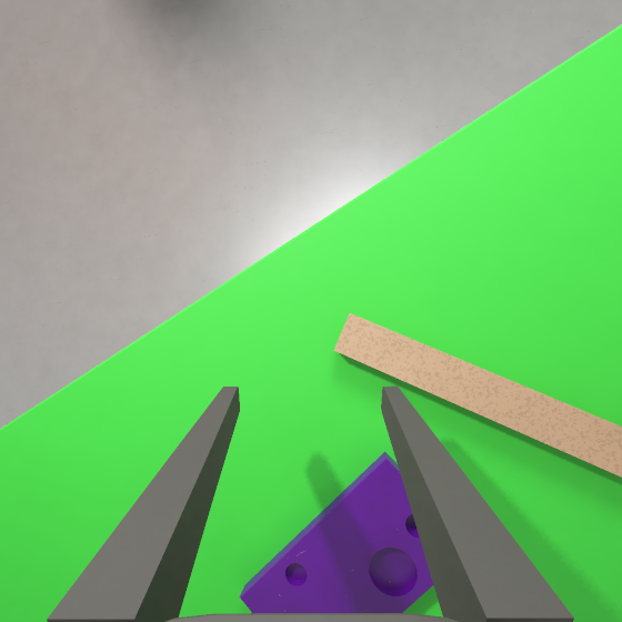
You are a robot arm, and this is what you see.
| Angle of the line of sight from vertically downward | 9 deg |
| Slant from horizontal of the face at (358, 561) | 0 deg |
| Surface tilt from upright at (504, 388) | 90 deg |
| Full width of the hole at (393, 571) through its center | 3 centimeters |
